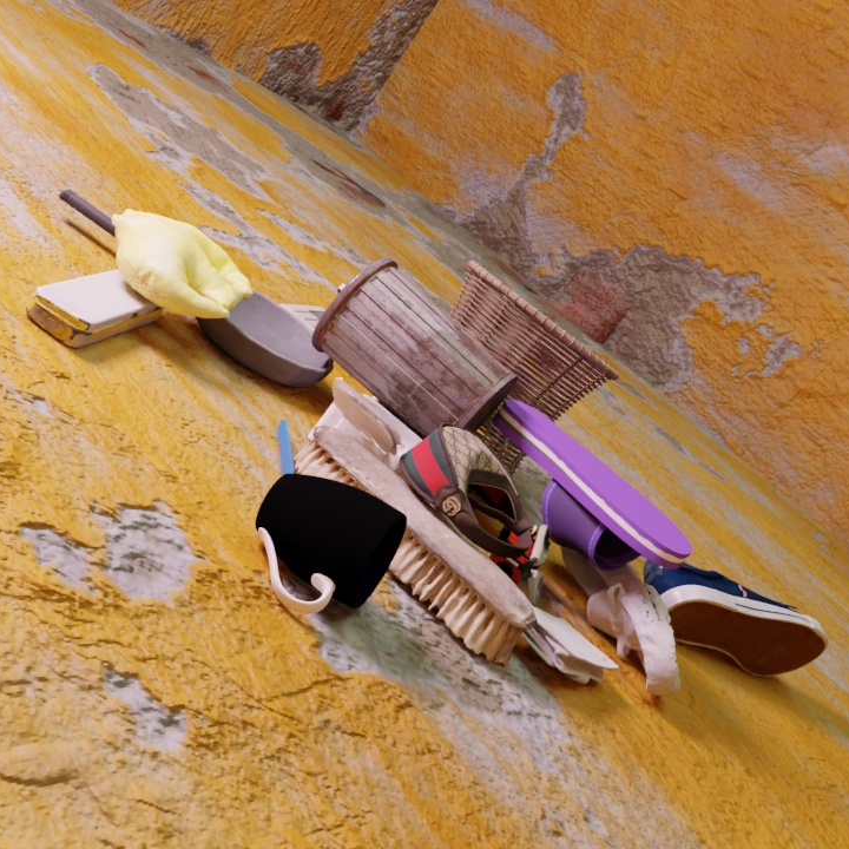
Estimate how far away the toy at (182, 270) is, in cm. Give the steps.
Endpoints: (113, 215), (231, 308)
Actual span ≈ 15.3 cm
Span in the image = √((231 - 113)² + (308 - 215)²) = 150 px
Focal length ≈ 1080 px
Depth = focal length × actual span / span in the image = 1080 × 15.3 / 150 = 110.2 cm
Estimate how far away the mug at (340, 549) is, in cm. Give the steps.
Endpoints: (261, 503), (389, 565)
Actual span ≈ 11.0 cm
Span in the image = √((389 - 261)² + (565 - 503)²) = 142 px
Depth = focal length × actual span / span in the image = 1080 × 11.0 / 142 = 83.7 cm
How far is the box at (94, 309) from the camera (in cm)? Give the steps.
Endpoints: (28, 314), (161, 310)
Actual span ≈ 12.7 cm
Span in the image = √((161 - 28)² + (314 - 310)²) = 133 px
Depth = focal length × actual span / span in the image = 1080 × 12.7 / 133 = 103.1 cm
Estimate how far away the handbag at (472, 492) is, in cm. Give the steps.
Endpoints: (423, 438), (525, 553)
Actual span ≈ 14.7 cm
Span in the image = √((525 - 423)² + (553 - 438)²) = 154 px
Depth = focal length × actual span / span in the image = 1080 × 14.7 / 154 = 103.1 cm
